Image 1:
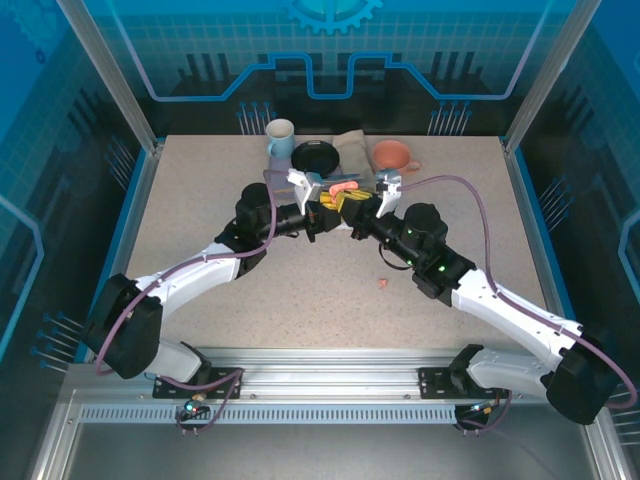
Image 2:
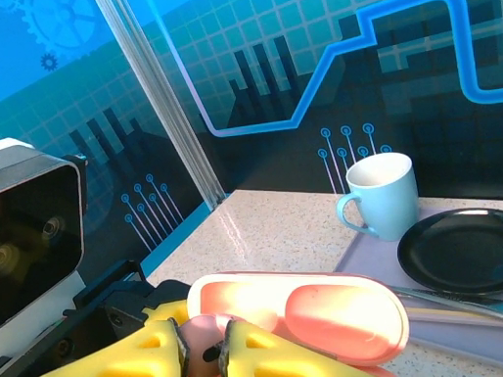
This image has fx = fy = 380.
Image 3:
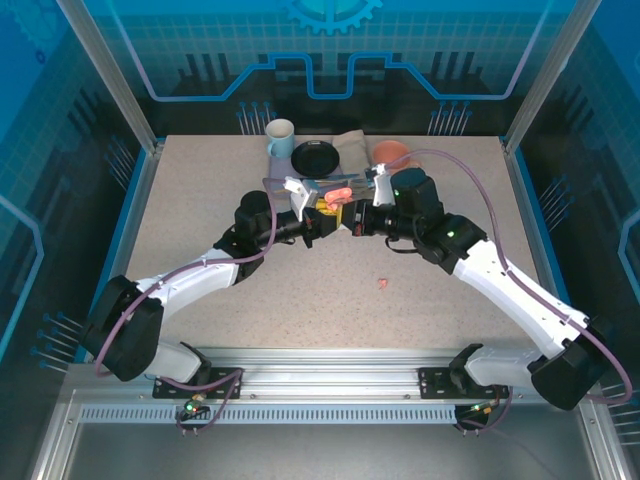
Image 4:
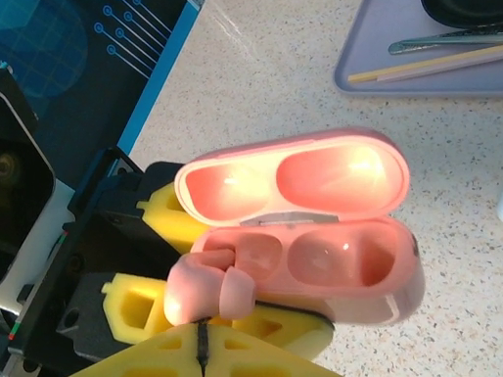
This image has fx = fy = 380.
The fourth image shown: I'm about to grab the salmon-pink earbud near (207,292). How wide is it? roughly 2.2cm
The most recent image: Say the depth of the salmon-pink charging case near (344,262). roughly 9.5cm
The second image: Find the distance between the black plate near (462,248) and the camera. roughly 46.2cm
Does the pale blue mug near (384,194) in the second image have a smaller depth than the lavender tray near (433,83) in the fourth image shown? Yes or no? no
